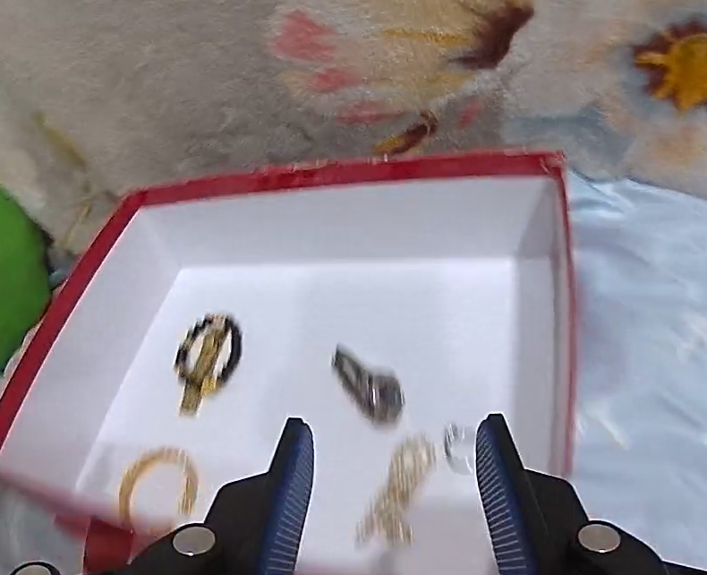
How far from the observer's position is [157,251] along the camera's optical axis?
0.448 m

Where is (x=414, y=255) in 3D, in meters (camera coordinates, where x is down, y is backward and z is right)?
(-0.023, -0.397, 0.044)

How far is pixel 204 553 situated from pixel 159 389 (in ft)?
1.103

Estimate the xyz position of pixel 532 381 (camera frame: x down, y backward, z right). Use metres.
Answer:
(0.055, -0.311, 0.105)

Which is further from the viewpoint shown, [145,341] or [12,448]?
[145,341]

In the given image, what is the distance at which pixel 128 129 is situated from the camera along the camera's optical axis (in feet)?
1.336

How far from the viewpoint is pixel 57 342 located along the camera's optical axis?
1.139ft

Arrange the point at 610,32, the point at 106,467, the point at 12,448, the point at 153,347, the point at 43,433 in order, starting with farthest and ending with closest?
1. the point at 153,347
2. the point at 106,467
3. the point at 43,433
4. the point at 12,448
5. the point at 610,32

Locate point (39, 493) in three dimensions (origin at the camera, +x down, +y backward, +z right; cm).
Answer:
(11.0, -25.3, -17.3)

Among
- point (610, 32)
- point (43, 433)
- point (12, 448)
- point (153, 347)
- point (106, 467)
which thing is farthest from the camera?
point (153, 347)

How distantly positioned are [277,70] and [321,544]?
0.293m

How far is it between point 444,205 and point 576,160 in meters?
0.100

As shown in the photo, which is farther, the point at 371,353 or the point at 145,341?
the point at 145,341

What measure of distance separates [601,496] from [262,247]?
30.1 cm

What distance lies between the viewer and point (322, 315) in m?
0.392

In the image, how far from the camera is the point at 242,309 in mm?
420

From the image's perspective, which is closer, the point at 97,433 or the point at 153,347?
the point at 97,433

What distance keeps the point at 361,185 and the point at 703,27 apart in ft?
0.779

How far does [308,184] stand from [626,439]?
25.7cm

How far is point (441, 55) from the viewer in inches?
12.20

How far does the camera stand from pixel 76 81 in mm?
371

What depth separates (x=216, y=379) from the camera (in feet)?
1.232

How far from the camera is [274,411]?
1.141 ft
